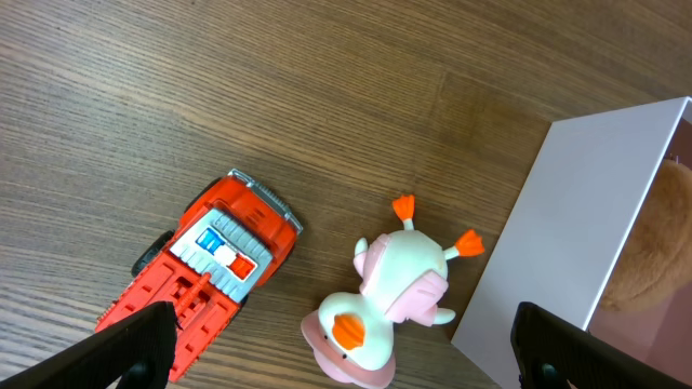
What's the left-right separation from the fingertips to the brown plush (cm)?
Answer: right by 19.2 cm
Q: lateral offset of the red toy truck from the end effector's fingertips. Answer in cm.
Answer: left by 5.9 cm
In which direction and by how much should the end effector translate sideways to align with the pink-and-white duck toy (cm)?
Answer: right by 3.3 cm
